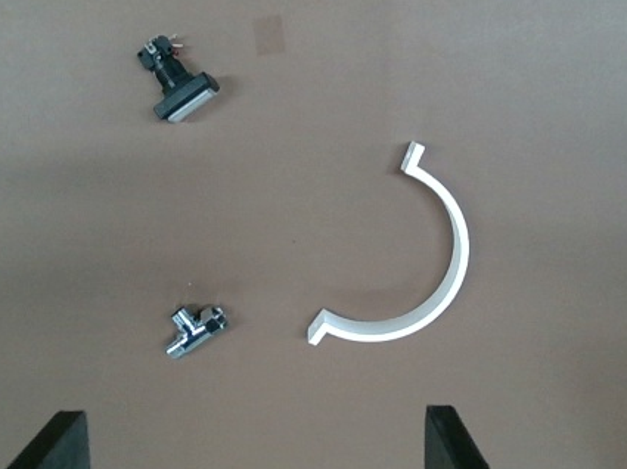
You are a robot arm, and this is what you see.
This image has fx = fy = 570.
**Question:** How far should the end effector advance along its axis to be level with the white curved strip at <328, 323>? (Unit: cm) A rough figure will do.
**Answer:** 33 cm.

**Question:** Gripper aimed at the white curved strip at <328, 323>, within 4.1 cm?
**Answer:** Nope.

